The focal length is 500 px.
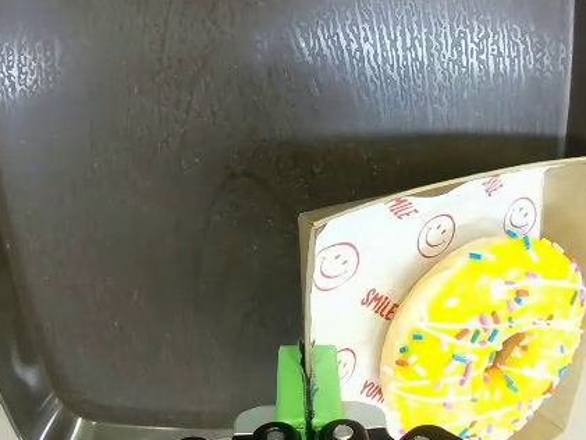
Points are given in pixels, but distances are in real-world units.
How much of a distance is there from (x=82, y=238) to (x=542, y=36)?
213 mm

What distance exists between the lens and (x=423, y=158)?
0.20 metres

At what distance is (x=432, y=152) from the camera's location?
197 millimetres

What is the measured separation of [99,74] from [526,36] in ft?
0.56

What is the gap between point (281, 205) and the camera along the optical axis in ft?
0.67

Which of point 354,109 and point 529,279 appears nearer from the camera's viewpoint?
point 529,279

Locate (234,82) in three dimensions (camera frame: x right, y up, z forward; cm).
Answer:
(-2.3, 5.2, 18.7)

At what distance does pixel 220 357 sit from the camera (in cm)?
23.5

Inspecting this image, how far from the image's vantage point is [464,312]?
16.5 cm

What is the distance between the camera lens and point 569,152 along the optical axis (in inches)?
7.64

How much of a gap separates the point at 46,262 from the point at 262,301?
0.10 m

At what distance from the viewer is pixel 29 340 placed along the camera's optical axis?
9.10 inches

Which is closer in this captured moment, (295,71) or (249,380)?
(295,71)

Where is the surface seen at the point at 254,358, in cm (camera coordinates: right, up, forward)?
(-1.9, -6.6, 23.6)

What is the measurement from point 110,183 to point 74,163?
0.02 m

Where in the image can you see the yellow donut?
[492,339]

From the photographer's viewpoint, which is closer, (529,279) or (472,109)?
(529,279)

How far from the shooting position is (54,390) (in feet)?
0.81
